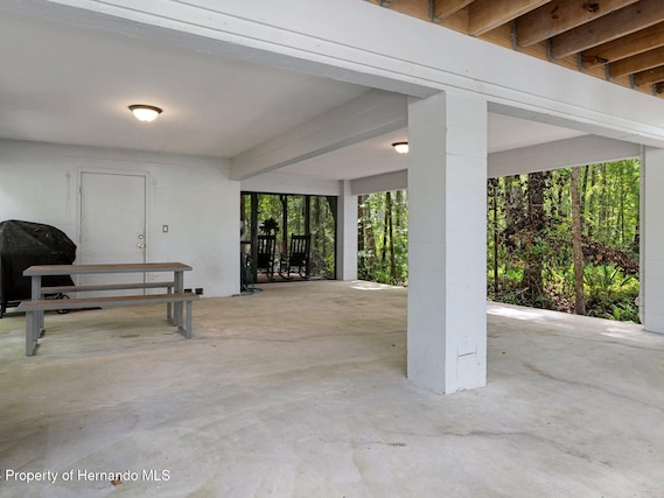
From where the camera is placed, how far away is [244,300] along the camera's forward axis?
723 centimetres

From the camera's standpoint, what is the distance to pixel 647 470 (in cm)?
194

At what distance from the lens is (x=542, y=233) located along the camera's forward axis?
8.53 metres

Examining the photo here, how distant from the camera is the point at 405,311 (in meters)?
6.08

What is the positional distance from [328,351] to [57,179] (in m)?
5.24

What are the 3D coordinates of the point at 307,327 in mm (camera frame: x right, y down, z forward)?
(-296, 941, 5043)

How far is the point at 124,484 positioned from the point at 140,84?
3.42m

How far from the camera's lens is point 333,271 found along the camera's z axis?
1079 centimetres

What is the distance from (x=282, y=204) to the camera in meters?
9.89

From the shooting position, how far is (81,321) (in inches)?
209

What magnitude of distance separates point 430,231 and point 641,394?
1.84 meters

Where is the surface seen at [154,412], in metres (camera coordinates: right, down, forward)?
(-1.08, 1.00, 2.55)

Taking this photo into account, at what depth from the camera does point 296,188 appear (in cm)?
969

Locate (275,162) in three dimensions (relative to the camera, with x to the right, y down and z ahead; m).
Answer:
(-0.82, -1.26, 6.10)

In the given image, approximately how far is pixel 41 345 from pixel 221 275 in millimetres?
3777

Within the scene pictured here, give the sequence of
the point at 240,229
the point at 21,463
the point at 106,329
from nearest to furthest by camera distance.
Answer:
1. the point at 21,463
2. the point at 106,329
3. the point at 240,229

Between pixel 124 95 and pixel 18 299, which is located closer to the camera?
pixel 124 95

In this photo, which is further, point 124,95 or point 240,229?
point 240,229

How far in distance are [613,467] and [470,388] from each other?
1.04 meters

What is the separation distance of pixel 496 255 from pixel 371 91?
6.28 m

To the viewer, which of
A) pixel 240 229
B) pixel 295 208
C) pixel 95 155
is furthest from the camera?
pixel 295 208

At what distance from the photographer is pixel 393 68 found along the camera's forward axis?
2647 millimetres

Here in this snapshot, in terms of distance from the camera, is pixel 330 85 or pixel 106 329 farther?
pixel 106 329
